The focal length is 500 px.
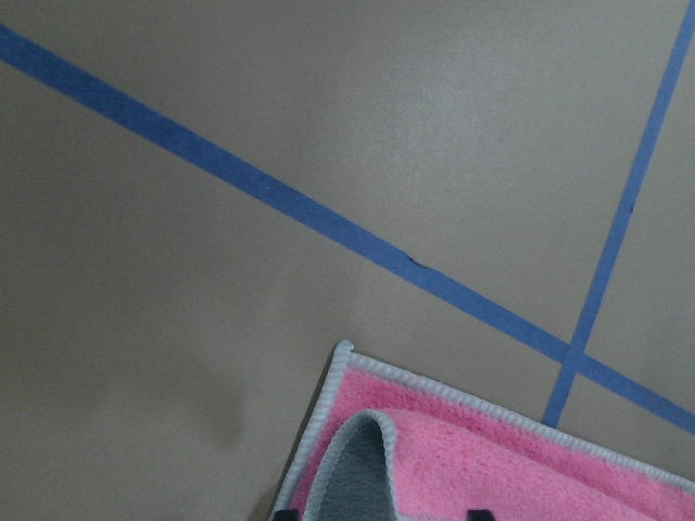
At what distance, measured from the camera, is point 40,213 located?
16.2 centimetres

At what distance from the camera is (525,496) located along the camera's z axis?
0.728 ft

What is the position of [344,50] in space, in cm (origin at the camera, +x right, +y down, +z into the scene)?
(-0.1, -8.4, 20.0)

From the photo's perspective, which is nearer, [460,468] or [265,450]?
[265,450]

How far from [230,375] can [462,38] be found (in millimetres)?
171

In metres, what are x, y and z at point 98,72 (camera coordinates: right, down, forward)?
(-0.083, -0.064, 0.168)

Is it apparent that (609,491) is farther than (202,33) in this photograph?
Yes

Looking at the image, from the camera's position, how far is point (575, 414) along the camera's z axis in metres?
0.244

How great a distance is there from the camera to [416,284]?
0.694 feet

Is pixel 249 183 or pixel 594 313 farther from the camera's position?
pixel 594 313

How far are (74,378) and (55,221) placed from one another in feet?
0.169

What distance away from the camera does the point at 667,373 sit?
10.52 inches

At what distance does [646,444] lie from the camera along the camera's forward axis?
261mm

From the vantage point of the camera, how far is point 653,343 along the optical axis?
0.263 m

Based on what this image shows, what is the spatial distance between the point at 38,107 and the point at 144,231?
0.166 feet

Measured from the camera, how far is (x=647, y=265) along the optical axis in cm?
26.1

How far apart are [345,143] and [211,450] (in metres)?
0.126

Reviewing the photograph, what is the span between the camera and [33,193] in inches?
6.34

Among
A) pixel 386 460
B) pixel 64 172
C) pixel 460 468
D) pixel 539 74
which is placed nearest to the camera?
pixel 64 172

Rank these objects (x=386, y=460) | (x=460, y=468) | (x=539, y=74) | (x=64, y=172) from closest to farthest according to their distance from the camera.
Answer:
(x=64, y=172), (x=386, y=460), (x=460, y=468), (x=539, y=74)

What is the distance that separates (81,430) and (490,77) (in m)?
0.214

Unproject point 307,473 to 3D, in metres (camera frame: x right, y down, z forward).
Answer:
(-0.015, 0.080, 0.191)

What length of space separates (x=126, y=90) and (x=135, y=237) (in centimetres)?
5.0
